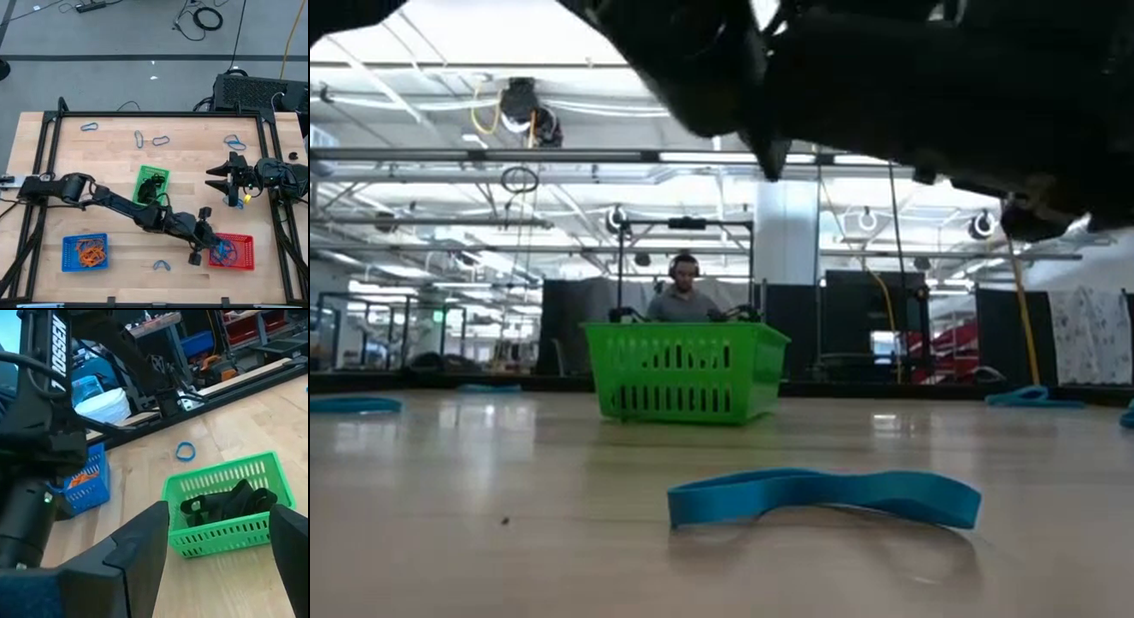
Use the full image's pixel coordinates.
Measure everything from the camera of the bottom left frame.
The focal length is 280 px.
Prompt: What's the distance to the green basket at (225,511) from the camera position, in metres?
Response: Roughly 0.315 metres.

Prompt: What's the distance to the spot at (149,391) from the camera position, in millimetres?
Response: Around 648 millimetres.

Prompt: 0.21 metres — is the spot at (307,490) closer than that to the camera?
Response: no

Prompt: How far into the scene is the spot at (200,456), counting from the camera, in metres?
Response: About 0.521 metres.

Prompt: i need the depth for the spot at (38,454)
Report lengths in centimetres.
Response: 23.5 centimetres, roughly.

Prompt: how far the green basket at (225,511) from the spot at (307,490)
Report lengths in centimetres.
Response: Straight line: 11.9 centimetres.

